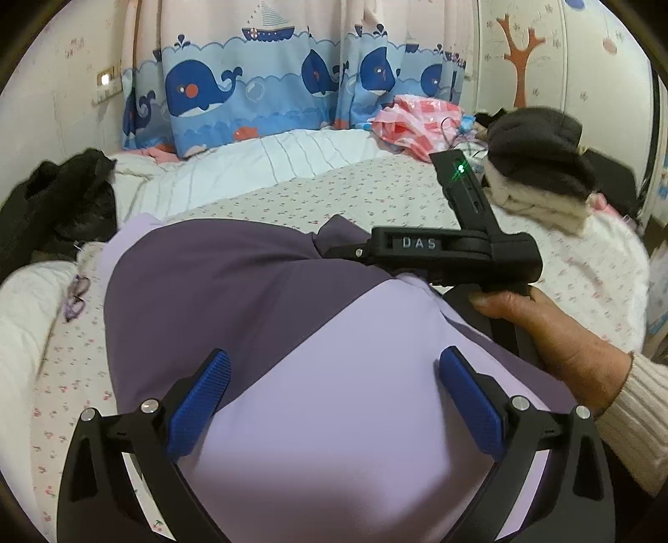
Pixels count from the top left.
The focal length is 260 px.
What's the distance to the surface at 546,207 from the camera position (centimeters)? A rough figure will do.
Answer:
around 40 cm
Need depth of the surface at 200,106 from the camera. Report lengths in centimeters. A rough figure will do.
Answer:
around 67 cm
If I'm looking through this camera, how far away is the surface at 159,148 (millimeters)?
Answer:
around 701 mm
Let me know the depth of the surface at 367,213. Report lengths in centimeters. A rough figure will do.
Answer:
around 47 cm
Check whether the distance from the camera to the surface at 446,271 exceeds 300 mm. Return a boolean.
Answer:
false
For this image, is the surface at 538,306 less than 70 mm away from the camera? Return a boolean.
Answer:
false
